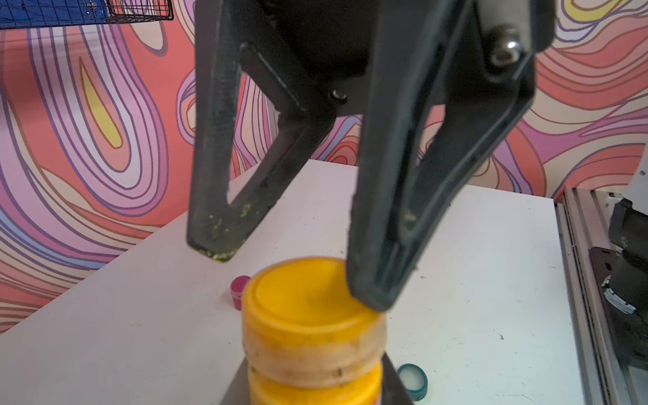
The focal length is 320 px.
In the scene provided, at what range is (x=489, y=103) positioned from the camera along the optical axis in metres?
0.10

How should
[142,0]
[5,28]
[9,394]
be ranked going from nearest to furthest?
[5,28] < [9,394] < [142,0]

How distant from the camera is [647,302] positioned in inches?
15.56

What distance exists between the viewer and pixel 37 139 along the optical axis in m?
0.46

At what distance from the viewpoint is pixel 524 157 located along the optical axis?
69.3 cm

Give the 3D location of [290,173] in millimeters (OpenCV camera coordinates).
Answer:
(-13, -11, 119)

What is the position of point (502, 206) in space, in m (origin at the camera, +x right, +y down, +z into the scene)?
(0.348, 0.006, 0.637)

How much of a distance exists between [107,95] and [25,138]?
0.458 feet

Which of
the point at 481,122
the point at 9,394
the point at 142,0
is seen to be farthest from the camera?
the point at 142,0

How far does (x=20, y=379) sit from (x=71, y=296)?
5.33 inches

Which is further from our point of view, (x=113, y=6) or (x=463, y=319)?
(x=113, y=6)

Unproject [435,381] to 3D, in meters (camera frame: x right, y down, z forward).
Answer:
(0.123, 0.184, 0.368)

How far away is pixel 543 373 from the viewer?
370mm

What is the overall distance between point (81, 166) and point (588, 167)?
0.95m

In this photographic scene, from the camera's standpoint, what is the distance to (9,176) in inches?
17.31

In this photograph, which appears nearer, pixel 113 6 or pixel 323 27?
pixel 323 27

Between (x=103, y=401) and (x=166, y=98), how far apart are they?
0.51m

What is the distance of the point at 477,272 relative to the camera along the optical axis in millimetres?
498

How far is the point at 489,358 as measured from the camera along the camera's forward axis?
38.6 cm

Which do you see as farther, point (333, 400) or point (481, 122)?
point (481, 122)

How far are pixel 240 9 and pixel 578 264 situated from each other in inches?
23.86

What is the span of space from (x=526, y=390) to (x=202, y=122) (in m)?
0.42

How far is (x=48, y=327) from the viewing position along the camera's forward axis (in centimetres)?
45.7
